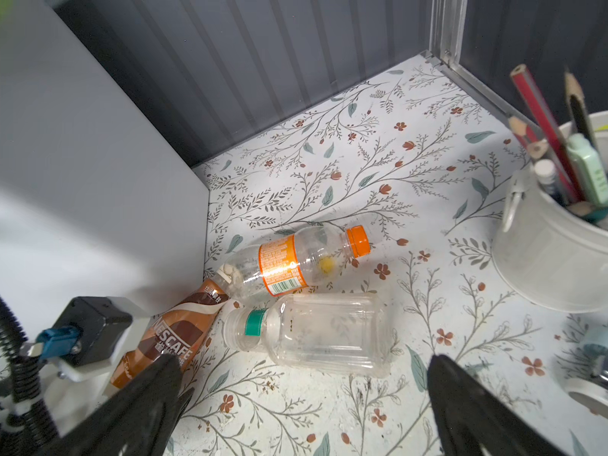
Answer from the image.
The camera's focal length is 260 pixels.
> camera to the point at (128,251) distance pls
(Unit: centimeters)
about 25.1 centimeters
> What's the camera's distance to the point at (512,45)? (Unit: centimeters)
about 33.7 centimeters
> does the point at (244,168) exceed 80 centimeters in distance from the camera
no
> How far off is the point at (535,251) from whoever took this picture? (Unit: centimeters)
about 18.3 centimeters
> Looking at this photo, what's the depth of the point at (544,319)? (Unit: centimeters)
about 21.5 centimeters
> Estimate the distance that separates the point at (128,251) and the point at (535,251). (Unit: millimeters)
about 344 millimeters
